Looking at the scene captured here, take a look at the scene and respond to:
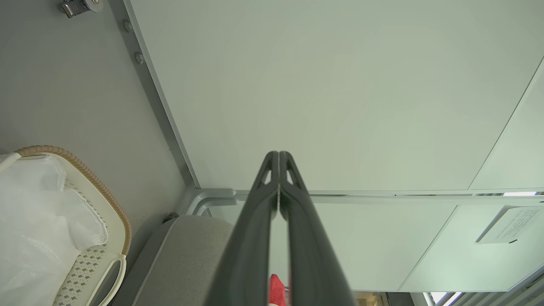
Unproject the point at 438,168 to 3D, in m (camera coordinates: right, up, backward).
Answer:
(0.596, -0.080, -0.723)

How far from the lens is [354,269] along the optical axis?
1167 millimetres

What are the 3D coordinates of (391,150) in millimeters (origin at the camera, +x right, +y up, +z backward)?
(412, -17, -707)

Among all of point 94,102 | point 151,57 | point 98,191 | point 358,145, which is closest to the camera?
point 98,191

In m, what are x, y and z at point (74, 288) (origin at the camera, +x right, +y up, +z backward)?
(-0.387, -0.281, -0.377)

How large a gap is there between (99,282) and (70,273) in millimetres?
68

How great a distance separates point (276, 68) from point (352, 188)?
560mm

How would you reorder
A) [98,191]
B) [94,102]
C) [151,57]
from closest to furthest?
[98,191] < [94,102] < [151,57]

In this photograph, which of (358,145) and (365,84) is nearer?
(365,84)

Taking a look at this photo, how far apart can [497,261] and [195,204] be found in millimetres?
1561

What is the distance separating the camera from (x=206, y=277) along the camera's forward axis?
544mm

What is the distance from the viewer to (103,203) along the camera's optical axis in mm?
397

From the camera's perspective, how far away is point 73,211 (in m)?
0.39

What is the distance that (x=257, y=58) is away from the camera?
59.1cm

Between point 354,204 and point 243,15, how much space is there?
814 millimetres

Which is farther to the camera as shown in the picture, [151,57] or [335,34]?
[151,57]

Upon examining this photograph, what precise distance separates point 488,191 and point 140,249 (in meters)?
1.26

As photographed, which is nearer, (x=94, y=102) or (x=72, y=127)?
(x=72, y=127)

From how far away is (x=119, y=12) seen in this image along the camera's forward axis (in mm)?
581

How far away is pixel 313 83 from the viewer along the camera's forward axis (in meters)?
0.61

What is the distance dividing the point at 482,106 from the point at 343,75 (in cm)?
42.3

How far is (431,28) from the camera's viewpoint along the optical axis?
492 millimetres

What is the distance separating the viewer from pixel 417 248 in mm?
1002
